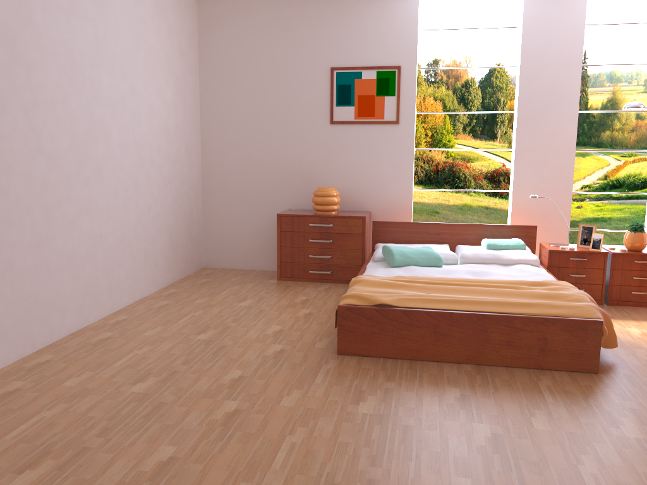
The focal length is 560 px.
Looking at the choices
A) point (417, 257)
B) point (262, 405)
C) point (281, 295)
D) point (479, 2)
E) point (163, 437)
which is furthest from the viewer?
point (479, 2)

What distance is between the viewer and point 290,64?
527cm

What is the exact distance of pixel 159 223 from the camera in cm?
476

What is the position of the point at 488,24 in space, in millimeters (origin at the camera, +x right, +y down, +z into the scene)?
(2015, -2654, 6833)

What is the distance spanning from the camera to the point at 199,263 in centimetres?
564

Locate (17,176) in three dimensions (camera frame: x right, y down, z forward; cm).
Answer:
(-169, -36, 309)

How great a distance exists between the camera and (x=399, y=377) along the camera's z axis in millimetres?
2938

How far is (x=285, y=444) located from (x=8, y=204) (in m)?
2.01

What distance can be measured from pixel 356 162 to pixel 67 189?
2.65m

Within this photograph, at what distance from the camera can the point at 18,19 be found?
10.0 feet

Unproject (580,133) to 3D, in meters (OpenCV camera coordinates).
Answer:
(3.07, -1.30, 6.71)

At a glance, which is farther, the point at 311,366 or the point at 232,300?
the point at 232,300

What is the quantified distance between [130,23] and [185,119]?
1.13 metres

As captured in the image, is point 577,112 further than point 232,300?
Yes

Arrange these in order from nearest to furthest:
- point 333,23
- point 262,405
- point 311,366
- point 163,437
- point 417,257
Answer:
point 163,437 < point 262,405 < point 311,366 < point 417,257 < point 333,23

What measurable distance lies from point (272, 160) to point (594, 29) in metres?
4.14

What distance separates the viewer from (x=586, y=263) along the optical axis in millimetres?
4392

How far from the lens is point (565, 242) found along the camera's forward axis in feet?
16.6

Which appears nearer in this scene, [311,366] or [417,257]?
[311,366]

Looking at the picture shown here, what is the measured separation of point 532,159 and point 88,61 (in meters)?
3.69

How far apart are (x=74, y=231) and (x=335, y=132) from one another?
8.48ft

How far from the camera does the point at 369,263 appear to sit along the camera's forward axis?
4478mm

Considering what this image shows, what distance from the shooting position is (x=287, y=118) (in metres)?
5.36
